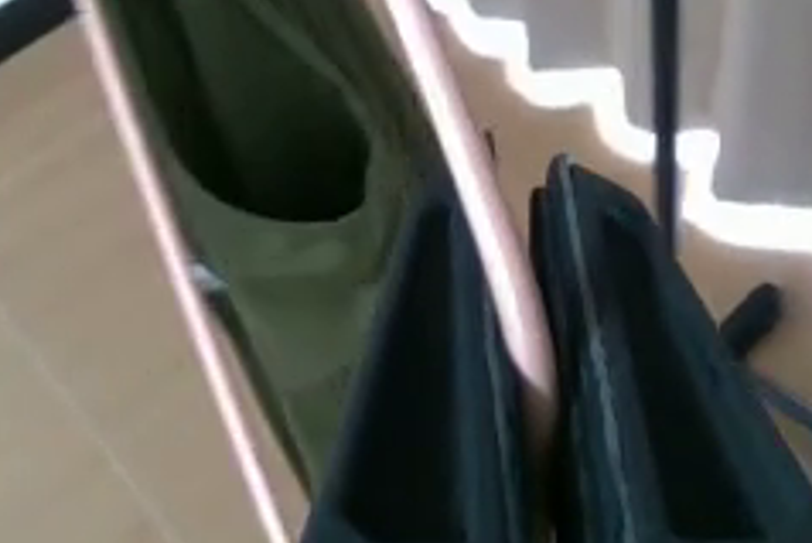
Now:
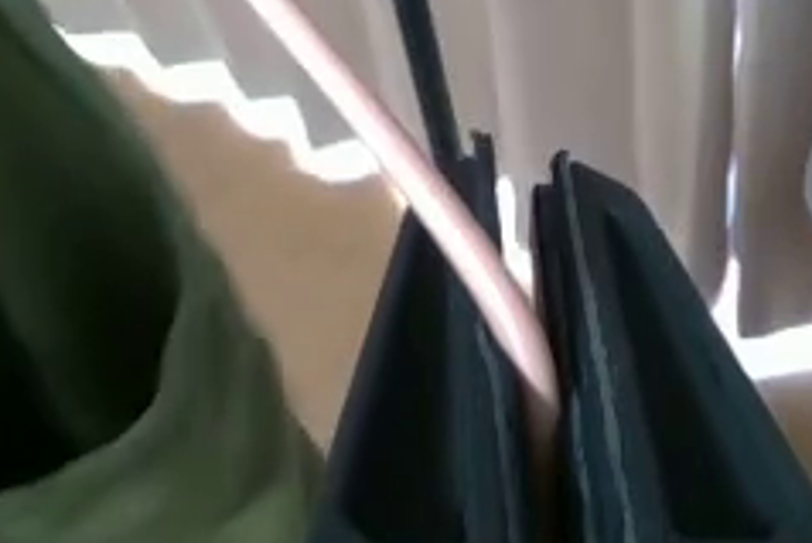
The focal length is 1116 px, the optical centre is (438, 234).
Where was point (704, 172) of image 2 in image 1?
out of view
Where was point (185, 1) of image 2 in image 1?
out of view
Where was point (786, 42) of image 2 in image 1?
out of view
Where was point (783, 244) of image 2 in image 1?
out of view
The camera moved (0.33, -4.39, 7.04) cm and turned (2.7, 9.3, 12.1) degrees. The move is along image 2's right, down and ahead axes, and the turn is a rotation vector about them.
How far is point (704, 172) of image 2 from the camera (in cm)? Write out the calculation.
In image 1: out of view, so can't triangulate
Depth ≈ 109.0 cm
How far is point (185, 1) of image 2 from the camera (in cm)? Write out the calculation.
In image 1: out of view, so can't triangulate
Depth ≈ 128.9 cm
